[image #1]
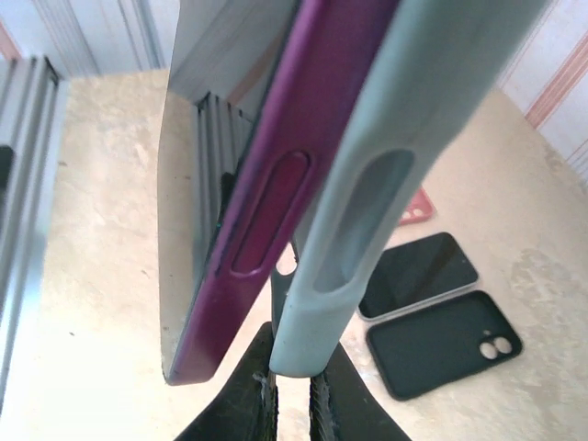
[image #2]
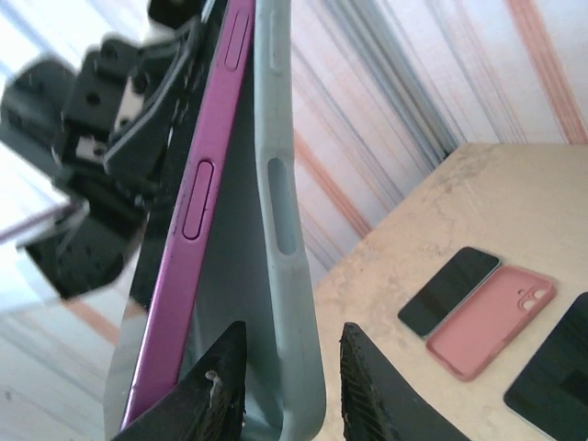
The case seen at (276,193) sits 8.1 cm from the camera.
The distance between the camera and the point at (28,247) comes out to 26.0 cm.
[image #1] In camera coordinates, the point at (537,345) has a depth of 37.3 cm.
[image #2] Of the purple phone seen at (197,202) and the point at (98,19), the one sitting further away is the point at (98,19).
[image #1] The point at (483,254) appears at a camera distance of 43.1 cm.
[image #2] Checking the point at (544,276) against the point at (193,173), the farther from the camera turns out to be the point at (544,276).
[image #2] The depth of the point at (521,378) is 34.7 cm.
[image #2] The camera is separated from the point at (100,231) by 25.4 cm.
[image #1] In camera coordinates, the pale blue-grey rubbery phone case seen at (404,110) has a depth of 4.2 cm.
